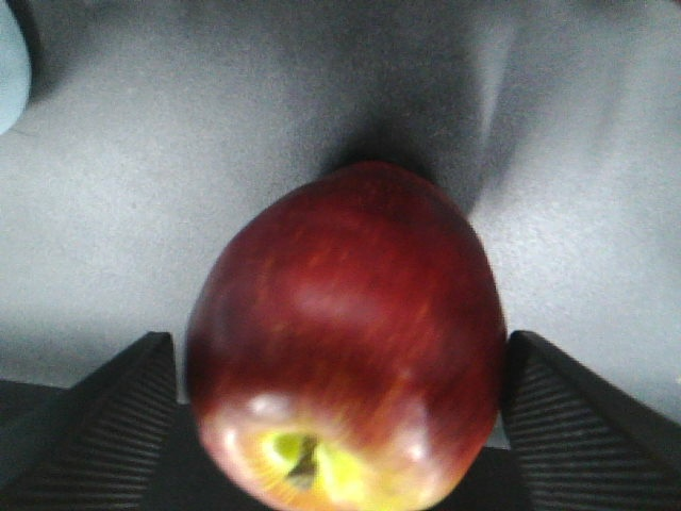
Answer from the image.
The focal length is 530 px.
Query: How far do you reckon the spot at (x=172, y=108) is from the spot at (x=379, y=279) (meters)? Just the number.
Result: 0.10
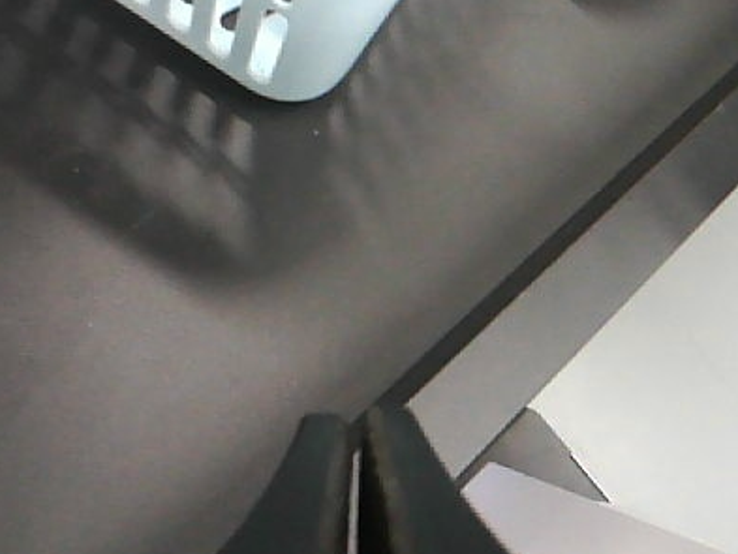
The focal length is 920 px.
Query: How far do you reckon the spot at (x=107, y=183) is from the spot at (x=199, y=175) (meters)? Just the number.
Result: 0.03
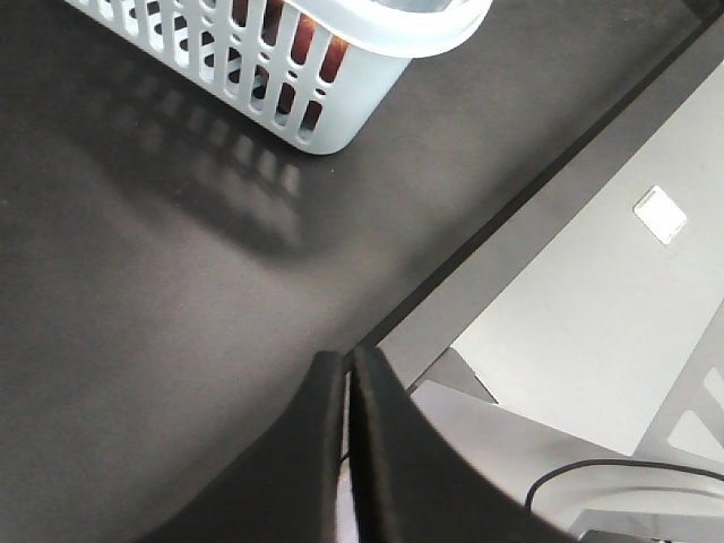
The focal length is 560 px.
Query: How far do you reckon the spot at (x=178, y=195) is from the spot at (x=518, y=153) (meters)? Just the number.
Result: 0.24
